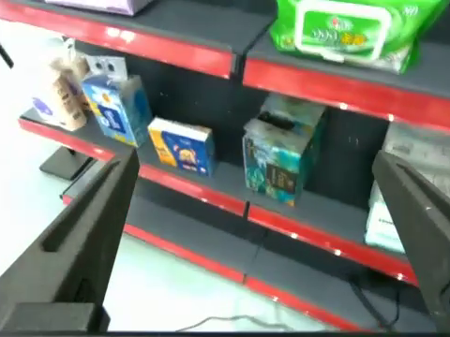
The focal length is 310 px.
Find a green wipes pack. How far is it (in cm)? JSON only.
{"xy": [361, 34], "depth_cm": 39.2}
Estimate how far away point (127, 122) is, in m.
0.796
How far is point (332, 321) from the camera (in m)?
0.950
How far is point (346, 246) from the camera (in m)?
0.690
